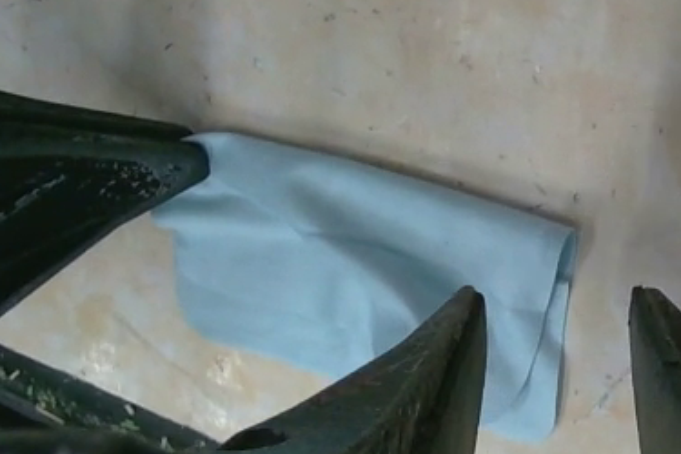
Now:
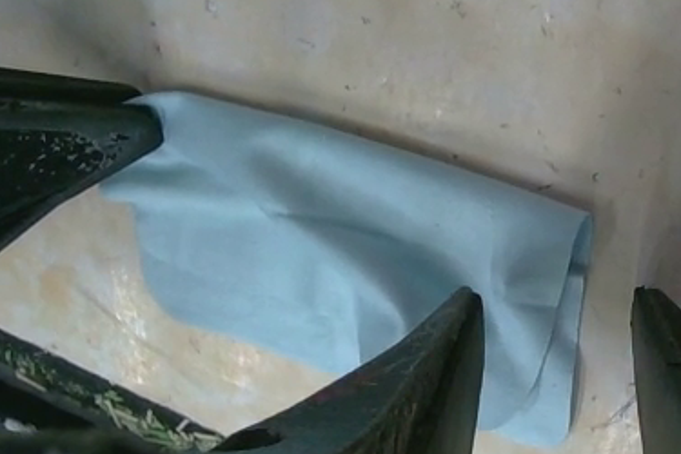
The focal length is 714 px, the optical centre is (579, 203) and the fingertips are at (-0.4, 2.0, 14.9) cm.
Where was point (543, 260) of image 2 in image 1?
[535, 270]
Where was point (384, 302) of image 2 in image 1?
[397, 313]
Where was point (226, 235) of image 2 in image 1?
[258, 257]
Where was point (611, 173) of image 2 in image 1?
[589, 194]
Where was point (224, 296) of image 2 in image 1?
[251, 315]
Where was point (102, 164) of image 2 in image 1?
[158, 191]
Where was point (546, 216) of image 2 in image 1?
[538, 232]
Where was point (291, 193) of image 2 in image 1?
[322, 216]
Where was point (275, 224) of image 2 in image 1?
[305, 243]
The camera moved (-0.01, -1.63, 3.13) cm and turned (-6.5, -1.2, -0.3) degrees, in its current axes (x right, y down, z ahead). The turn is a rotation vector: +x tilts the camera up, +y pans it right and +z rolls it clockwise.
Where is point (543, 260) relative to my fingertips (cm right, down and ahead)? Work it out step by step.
Same point in image 1: (535, 270)
Lens distortion: small
Without the rotation = (535, 270) rotated by (6.5, 1.2, 0.3) degrees = (550, 189)
Shift in y = 189 - 260 = -71 px
Pixels from centre = 189 - 203 = -14 px
Depth = (focal length × move down - pixels from centre × move ahead) / shift = (714 × (-1.63) - (-14) × 3.13) / (-71) = (-1163.82 - (-43.82)) / (-71) = -1120 / (-71) = 15.8 cm
Right of the camera = (x - centre x) × depth / focal length = (543 - 579) × 15.8 / 714 = -0.8 cm
Down from the camera = (y - centre y) × depth / focal length = (260 - 203) × 15.8 / 714 = 1.3 cm
Offset = (right, down, depth) - fingertips = (-0.8, 1.3, 15.8) - (-0.4, 2.0, 14.9) = (-0.4, -0.7, 0.9) cm
Between the fingers? maybe
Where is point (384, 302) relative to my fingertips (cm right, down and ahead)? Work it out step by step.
Same point in image 1: (397, 313)
Lens distortion: small
Without the rotation = (397, 313) rotated by (6.5, 1.2, 0.3) degrees = (414, 230)
Shift in y = 230 - 302 = -72 px
Pixels from centre = 230 - 203 = 27 px
Depth = (focal length × move down - pixels from centre × move ahead) / shift = (714 × (-1.63) - 27 × 3.13) / (-72) = (-1163.82 - 84.51) / (-72) = -1248.33 / (-72) = 17.3 cm
Right of the camera = (x - centre x) × depth / focal length = (384 - 579) × 17.3 / 714 = -4.7 cm
Down from the camera = (y - centre y) × depth / focal length = (302 - 203) × 17.3 / 714 = 2.4 cm
Offset = (right, down, depth) - fingertips = (-4.7, 2.4, 17.3) - (-0.4, 2.0, 14.9) = (-4.3, 0.4, 2.4) cm
Between the fingers? no
